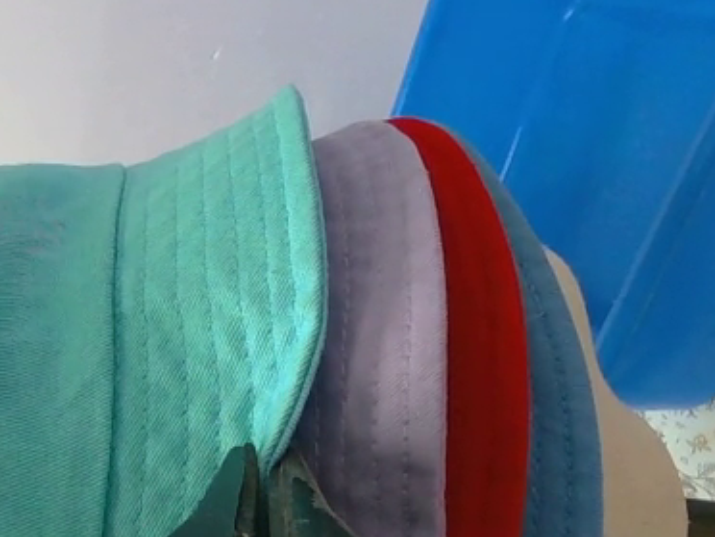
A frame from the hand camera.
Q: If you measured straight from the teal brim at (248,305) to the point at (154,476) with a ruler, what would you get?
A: roughly 0.038 m
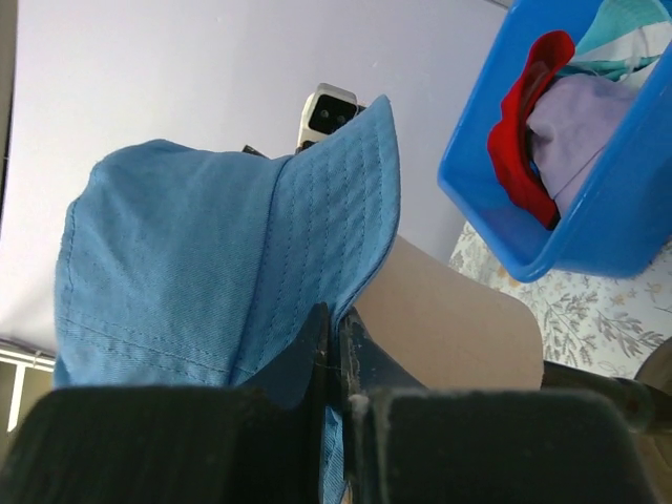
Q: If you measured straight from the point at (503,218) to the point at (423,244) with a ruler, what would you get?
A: roughly 0.378 m
